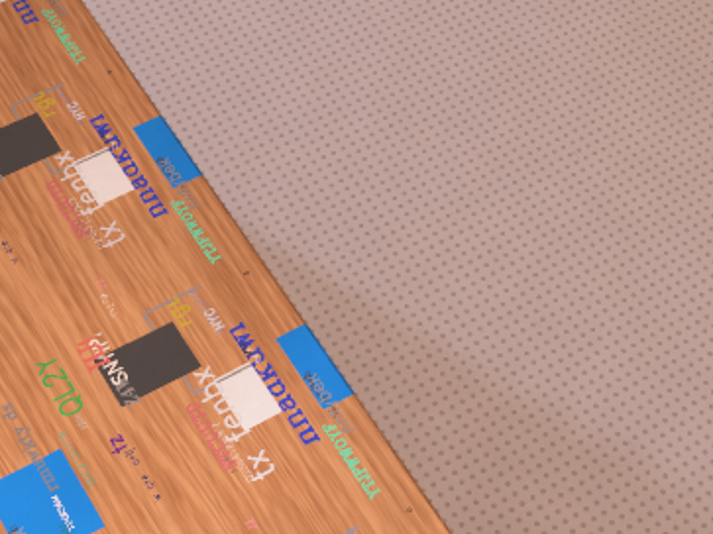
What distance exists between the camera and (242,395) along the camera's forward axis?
75.4 centimetres

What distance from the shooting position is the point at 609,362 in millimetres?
1556

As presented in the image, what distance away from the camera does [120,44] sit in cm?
179.9

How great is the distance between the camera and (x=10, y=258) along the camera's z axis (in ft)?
2.626
